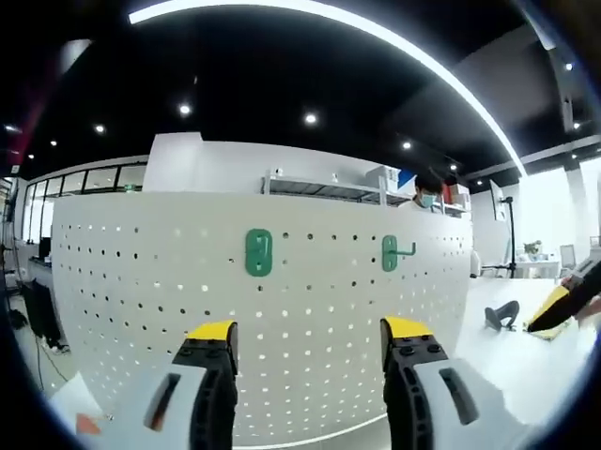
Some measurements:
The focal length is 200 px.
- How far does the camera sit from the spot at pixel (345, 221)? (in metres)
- 0.211 metres
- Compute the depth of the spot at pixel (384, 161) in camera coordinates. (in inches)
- 134.3 inches
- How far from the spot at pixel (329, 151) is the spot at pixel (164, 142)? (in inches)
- 99.9 inches
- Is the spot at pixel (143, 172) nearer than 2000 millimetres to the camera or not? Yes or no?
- no
